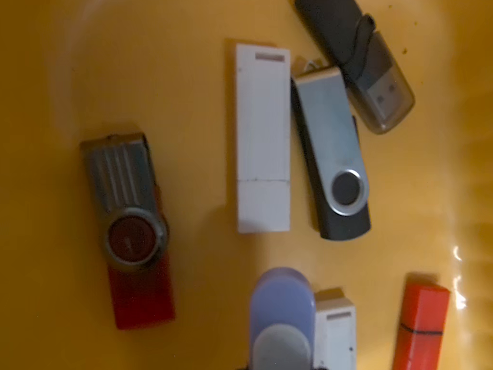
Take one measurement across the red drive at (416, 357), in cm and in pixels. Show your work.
Physical size ≈ 1.7 cm
Opposite edges: (395, 353), (438, 361)
Size in the image = √((438 − 395)² + (361 − 353)²) = 44 px
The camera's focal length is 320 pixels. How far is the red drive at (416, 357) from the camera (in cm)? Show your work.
Distance from the camera = focal length × physical size / size in the image = 320 × 1.7 / 44 = 12.4 cm
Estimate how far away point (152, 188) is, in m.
0.098
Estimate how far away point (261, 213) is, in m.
0.108
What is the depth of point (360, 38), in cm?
11.0
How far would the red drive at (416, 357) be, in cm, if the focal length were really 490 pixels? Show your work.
Distance from the camera = focal length × physical size / size in the image = 490 × 1.7 / 44 = 18.9 cm
